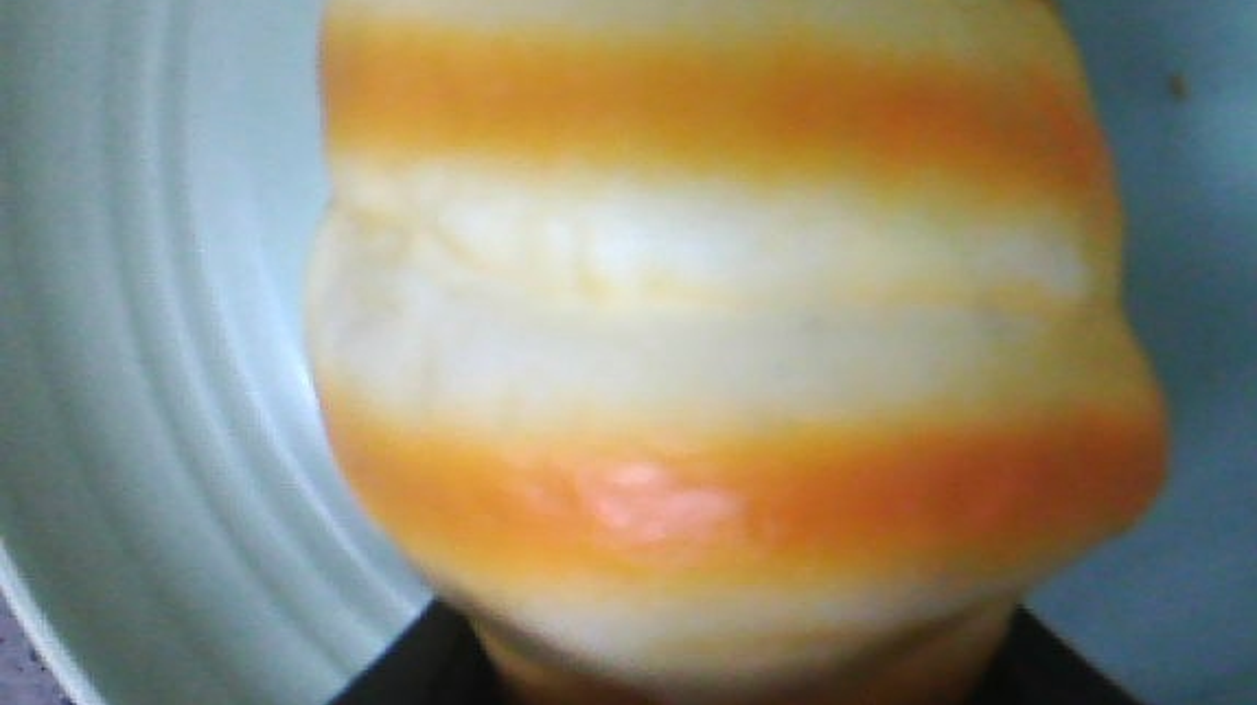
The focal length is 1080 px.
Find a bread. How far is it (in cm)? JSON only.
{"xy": [732, 368], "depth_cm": 6.7}
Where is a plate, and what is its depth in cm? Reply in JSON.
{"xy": [202, 581], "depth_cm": 13.5}
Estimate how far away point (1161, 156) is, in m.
0.118
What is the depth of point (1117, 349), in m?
0.082
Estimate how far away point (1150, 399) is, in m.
0.086
